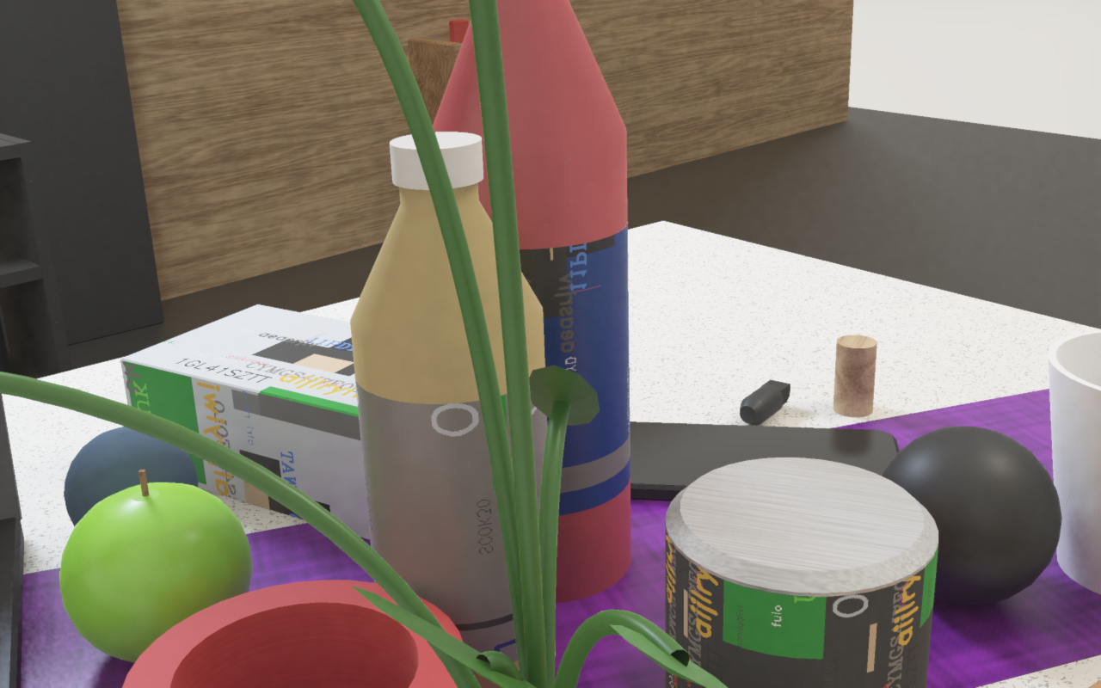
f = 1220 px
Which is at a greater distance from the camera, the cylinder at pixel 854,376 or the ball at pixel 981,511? the cylinder
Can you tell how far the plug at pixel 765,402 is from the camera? approximately 25.7 inches
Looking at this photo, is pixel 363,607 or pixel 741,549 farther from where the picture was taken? pixel 363,607
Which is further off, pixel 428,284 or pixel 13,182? pixel 13,182
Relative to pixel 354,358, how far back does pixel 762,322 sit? approximately 15.8 inches
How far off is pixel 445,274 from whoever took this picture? approximately 15.4 inches
